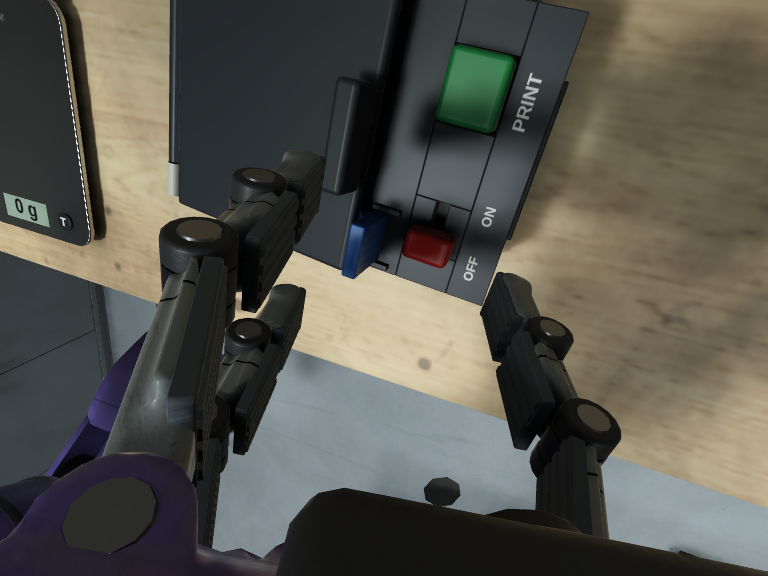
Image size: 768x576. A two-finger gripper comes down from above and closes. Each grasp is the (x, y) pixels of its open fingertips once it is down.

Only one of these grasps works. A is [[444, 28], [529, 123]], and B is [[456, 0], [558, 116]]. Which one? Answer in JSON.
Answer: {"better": "A", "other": "slips"}

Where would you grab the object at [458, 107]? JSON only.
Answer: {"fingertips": [[424, 77], [530, 103]]}

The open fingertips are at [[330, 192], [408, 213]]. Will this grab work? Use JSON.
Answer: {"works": false, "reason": "slips"}

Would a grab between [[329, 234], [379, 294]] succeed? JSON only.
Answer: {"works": true}

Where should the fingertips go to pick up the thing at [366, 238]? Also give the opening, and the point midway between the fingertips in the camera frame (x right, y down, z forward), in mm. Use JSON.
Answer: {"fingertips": [[337, 236], [389, 256]], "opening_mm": 30, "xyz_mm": [-10, -21, 222]}

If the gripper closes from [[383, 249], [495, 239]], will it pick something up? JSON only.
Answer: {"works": false, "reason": "blocked"}

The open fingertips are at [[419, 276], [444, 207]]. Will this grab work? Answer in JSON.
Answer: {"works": true}

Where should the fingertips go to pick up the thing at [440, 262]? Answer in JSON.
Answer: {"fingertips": [[422, 275], [442, 208]]}

